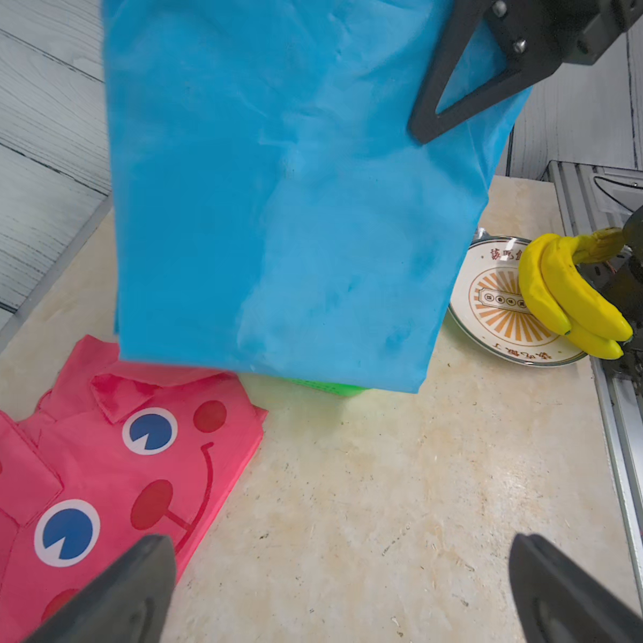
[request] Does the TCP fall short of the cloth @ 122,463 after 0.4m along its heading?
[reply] no
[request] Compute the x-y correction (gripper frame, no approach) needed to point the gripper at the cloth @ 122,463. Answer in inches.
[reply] You'd move 7.7in to the left and 6.6in down.
